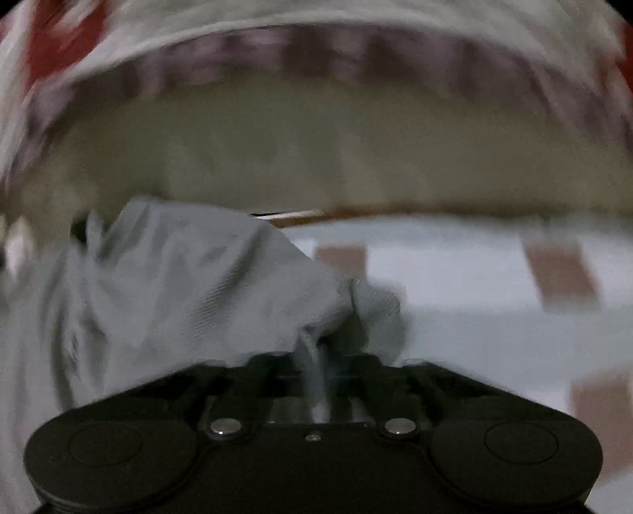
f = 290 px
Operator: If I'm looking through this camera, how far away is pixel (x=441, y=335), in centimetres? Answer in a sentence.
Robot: It's roughly 18.3 cm from the lens.
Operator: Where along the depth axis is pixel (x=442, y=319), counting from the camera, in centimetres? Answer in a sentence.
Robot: It's roughly 19.2 cm from the lens.
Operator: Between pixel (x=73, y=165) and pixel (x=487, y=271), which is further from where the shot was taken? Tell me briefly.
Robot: Probably pixel (x=73, y=165).
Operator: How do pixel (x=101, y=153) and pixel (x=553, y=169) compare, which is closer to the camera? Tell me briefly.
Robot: Going with pixel (x=553, y=169).
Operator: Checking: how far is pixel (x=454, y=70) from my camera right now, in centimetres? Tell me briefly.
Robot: Looks like 14.5 cm.
